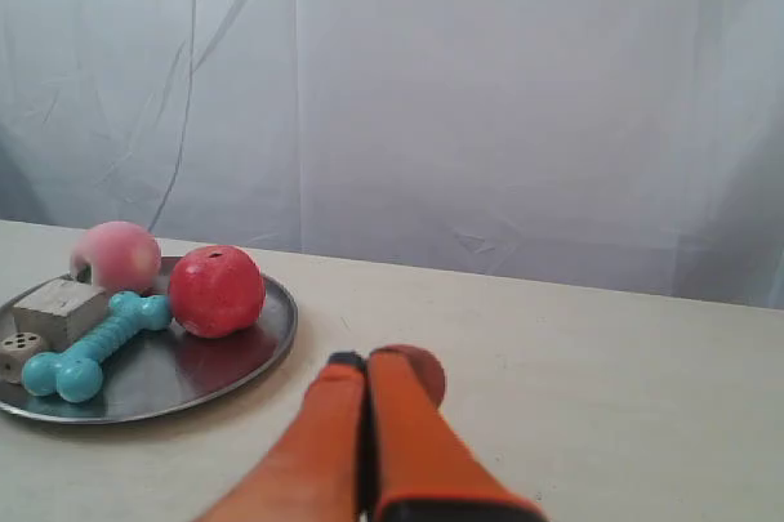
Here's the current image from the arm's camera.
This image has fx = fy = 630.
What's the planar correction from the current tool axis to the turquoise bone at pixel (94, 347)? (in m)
0.207 m to the left, 0.186 m down
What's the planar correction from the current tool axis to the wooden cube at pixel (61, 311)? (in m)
0.233 m to the left, 0.160 m down
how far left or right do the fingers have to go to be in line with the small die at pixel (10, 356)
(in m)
0.260 m to the left
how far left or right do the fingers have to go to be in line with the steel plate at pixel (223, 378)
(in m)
0.110 m to the left
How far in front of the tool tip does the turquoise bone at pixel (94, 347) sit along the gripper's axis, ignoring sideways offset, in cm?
33.0 cm
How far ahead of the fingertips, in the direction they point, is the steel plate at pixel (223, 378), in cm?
32.7 cm
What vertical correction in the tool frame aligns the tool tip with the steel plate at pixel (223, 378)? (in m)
0.213 m down
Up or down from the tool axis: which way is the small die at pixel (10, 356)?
down
